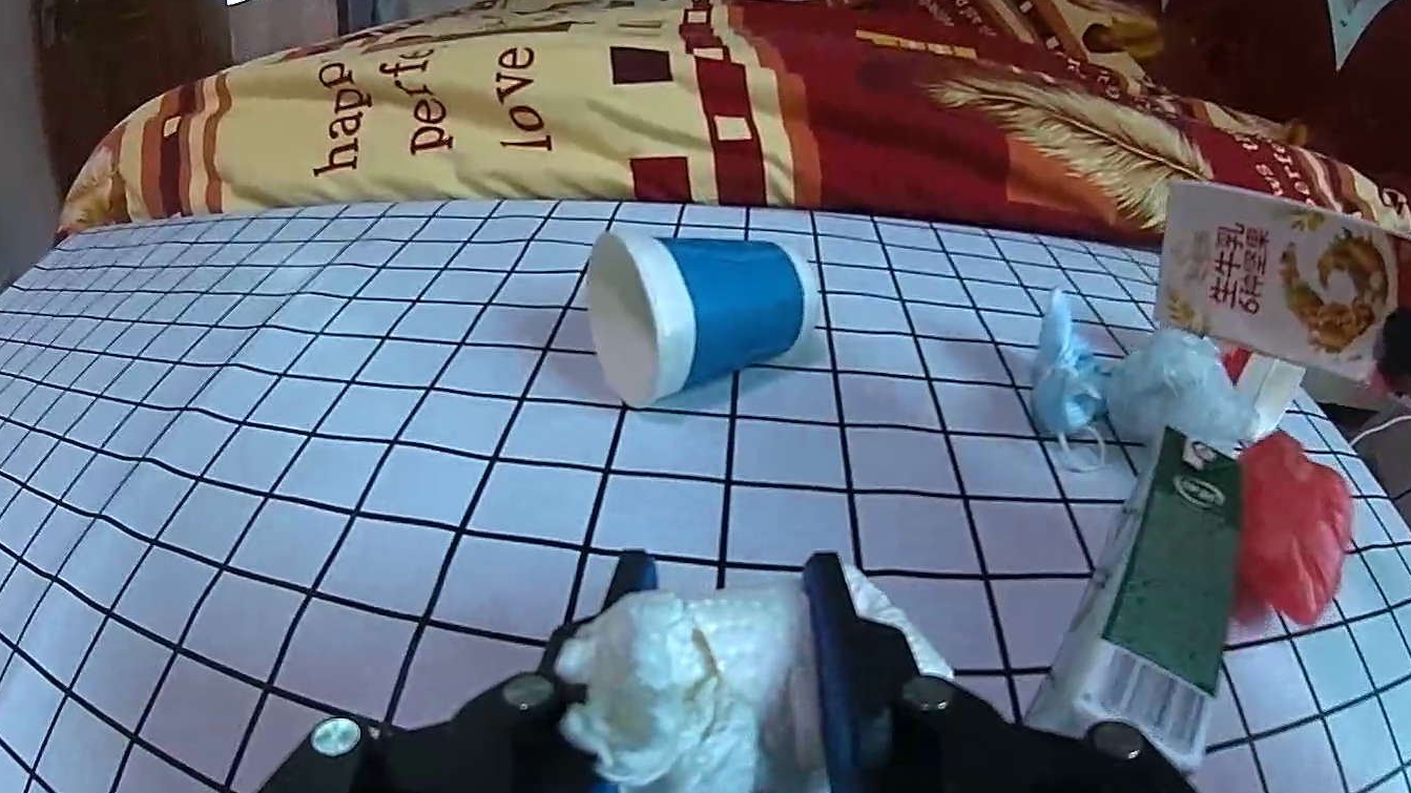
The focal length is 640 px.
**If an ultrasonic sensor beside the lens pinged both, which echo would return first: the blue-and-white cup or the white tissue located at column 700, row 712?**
the white tissue

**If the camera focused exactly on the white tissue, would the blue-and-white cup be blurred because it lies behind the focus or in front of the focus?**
behind the focus

